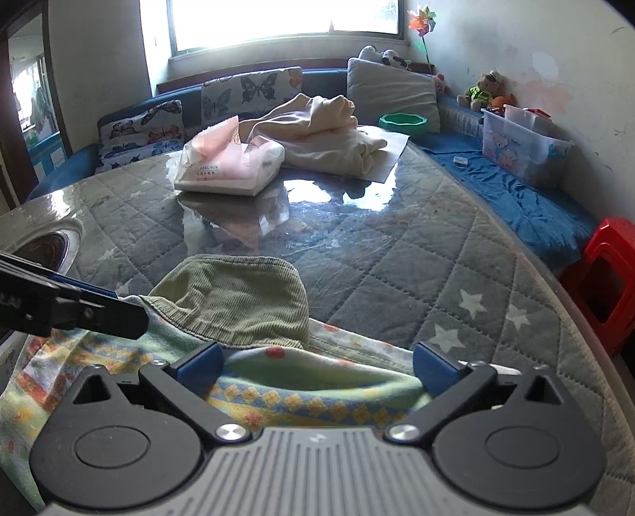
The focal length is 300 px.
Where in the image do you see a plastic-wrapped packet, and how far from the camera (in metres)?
(230,166), 0.277 metres

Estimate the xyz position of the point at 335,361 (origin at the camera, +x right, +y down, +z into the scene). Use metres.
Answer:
(0.008, 0.041, 0.132)

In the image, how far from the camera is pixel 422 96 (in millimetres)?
1508

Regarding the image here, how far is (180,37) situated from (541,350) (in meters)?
2.958

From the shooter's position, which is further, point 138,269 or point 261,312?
point 138,269

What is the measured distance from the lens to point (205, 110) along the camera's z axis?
1464mm

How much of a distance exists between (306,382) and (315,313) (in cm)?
6.0

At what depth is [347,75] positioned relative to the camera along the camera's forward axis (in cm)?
154.5

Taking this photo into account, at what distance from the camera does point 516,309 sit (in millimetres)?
171

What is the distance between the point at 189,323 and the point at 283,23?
9.164ft

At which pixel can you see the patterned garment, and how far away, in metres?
[302,393], 0.122 metres

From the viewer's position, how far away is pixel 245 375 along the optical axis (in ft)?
0.428

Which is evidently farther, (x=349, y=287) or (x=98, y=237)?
(x=98, y=237)

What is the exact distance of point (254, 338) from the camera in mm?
146

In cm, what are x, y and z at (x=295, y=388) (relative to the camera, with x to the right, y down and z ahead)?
(-1.0, 5.2, 12.5)

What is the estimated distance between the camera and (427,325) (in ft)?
0.552

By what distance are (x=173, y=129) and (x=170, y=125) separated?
0.125ft

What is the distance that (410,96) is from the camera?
150.3cm

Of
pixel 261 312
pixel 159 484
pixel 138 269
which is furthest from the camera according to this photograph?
pixel 138 269
